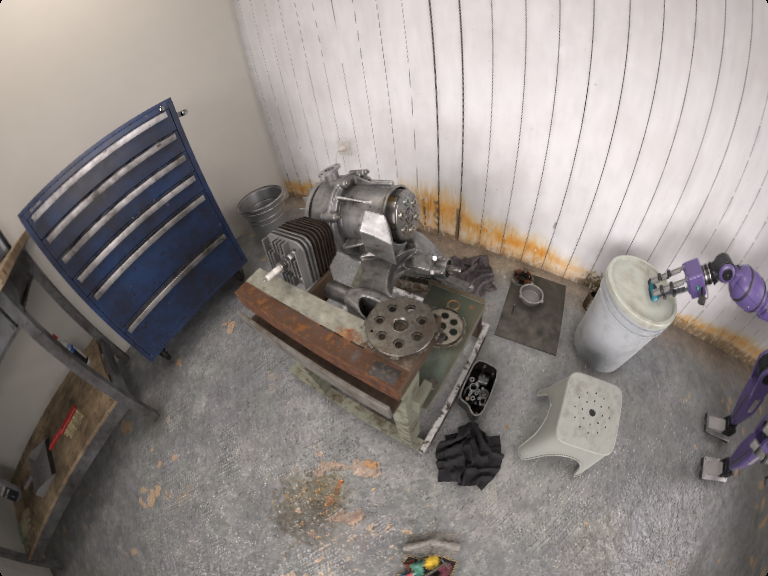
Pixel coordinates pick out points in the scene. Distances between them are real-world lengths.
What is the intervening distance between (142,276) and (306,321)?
0.89m

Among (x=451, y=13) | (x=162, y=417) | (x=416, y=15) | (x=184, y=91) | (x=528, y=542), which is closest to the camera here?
(x=528, y=542)

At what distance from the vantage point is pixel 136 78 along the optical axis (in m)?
0.72

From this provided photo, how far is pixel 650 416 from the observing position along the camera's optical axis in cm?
67.7

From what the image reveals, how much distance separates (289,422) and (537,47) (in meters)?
1.50

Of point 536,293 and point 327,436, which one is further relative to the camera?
point 536,293

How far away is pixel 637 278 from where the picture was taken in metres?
0.69

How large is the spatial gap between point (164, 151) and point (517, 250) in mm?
1525

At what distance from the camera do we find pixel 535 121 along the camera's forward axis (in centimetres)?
78.6

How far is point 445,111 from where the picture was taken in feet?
3.11

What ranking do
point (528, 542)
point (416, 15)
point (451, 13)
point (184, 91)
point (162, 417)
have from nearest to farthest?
point (528, 542), point (451, 13), point (416, 15), point (162, 417), point (184, 91)

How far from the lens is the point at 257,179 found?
164.1 centimetres

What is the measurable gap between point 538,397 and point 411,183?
106.5cm

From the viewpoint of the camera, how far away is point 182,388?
1002mm

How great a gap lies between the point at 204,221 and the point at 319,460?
1015mm

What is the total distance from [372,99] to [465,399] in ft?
4.04

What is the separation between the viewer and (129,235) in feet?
2.44

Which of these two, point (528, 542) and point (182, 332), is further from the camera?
point (182, 332)

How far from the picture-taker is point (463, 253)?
1337 millimetres

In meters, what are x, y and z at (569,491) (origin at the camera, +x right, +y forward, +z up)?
(0.581, 0.610, -0.638)

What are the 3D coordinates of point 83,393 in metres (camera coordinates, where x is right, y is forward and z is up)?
(-1.346, 0.718, -0.473)

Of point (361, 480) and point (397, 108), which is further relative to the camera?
point (397, 108)

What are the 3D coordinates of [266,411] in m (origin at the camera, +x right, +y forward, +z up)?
(-0.429, 0.926, -0.450)
